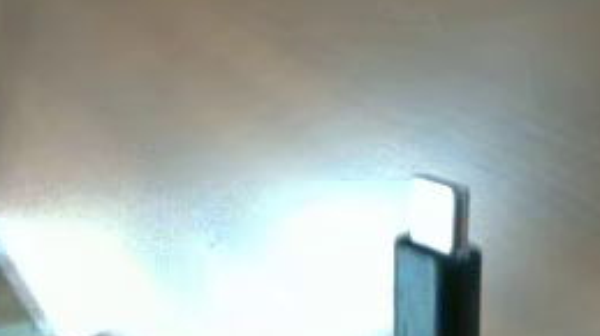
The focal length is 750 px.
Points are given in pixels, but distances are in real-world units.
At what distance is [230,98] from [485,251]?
218 millimetres

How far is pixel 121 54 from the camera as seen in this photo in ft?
2.00

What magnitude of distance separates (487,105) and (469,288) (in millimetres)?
243

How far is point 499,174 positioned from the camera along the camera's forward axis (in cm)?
31.6

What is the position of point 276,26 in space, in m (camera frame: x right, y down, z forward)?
(-0.011, -0.082, 0.443)

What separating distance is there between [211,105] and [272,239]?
0.10m

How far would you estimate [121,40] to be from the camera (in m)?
0.61

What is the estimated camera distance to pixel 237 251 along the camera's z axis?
495mm

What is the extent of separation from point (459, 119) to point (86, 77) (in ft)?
1.37

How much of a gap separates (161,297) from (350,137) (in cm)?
25.3

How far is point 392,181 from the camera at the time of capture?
14.64 inches

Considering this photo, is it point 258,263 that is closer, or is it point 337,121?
point 337,121

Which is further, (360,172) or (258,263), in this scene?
(258,263)

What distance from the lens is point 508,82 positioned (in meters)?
0.31

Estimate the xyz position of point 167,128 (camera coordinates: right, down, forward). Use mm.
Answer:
(-90, -28, 559)

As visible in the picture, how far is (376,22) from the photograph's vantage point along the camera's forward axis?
1.225 feet

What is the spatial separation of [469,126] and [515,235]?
53mm

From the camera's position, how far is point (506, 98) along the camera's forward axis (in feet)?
1.02

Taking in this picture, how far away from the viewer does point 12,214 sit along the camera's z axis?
844 millimetres

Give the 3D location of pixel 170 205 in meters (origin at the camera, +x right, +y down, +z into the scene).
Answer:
(-0.088, 0.026, 0.564)
